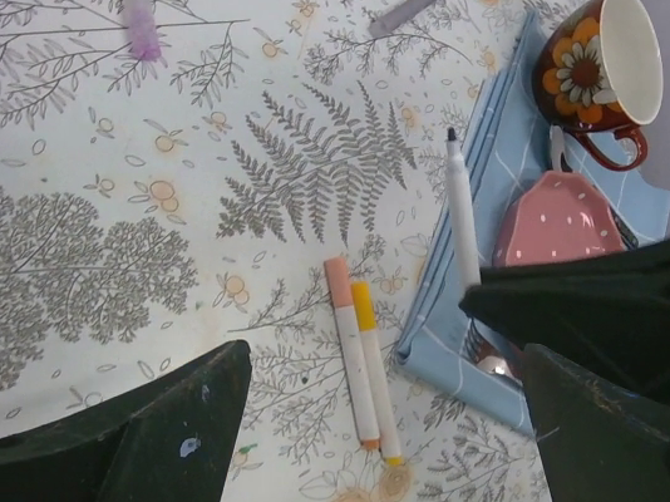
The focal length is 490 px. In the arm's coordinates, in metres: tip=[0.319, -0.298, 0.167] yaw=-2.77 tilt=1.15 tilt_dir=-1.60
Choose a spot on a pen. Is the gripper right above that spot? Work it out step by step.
Pen: at (389, 434)
Spot straight below the gripper: (209, 353)
Gap right in the picture ≈ 0.118 m
Gap up in the picture ≈ -0.052 m
Picture right, in the arm's axes = (cos(yaw), sin(yaw)) = (cos(-2.77), sin(-2.77)) = (-0.932, -0.363)
Picture up, in the arm's axes = (-sin(yaw), cos(yaw)) = (0.363, -0.932)
Move = gap right × picture right + gap up × picture up = 0.118 × (-0.932, -0.363) + (-0.052) × (0.363, -0.932) = (-0.129, 0.006) m
Goal = tip + move = (0.319, -0.298) + (-0.129, 0.006) = (0.190, -0.292) m
Length of the move = √((-0.129)² + 0.006²) = 0.129 m
Lined up (within 0.02 m)? 0.129 ≥ 0.02, so no
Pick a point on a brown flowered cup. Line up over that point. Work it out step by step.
Brown flowered cup: at (597, 77)
Spot straight below the gripper: (209, 353)
Gap right in the picture ≈ 0.256 m
Gap up in the picture ≈ 0.213 m
Picture right, in the arm's axes = (cos(yaw), sin(yaw)) = (cos(-2.77), sin(-2.77)) = (-0.932, -0.363)
Picture up, in the arm's axes = (-sin(yaw), cos(yaw)) = (0.363, -0.932)
Move = gap right × picture right + gap up × picture up = 0.256 × (-0.932, -0.363) + 0.213 × (0.363, -0.932) = (-0.161, -0.291) m
Goal = tip + move = (0.319, -0.298) + (-0.161, -0.291) = (0.158, -0.589) m
Length of the move = √((-0.161)² + (-0.291)²) = 0.333 m
Lined up before the move (within 0.02 m)? 0.333 ≥ 0.02, so no
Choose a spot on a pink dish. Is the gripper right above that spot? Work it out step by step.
Pink dish: at (562, 221)
Spot straight below the gripper: (209, 353)
Gap right in the picture ≈ 0.312 m
Gap up in the picture ≈ 0.122 m
Picture right, in the arm's axes = (cos(yaw), sin(yaw)) = (cos(-2.77), sin(-2.77)) = (-0.932, -0.363)
Picture up, in the arm's axes = (-sin(yaw), cos(yaw)) = (0.363, -0.932)
Move = gap right × picture right + gap up × picture up = 0.312 × (-0.932, -0.363) + 0.122 × (0.363, -0.932) = (-0.246, -0.227) m
Goal = tip + move = (0.319, -0.298) + (-0.246, -0.227) = (0.073, -0.525) m
Length of the move = √((-0.246)² + (-0.227)²) = 0.335 m
Lined up (within 0.02 m)? 0.335 ≥ 0.02, so no
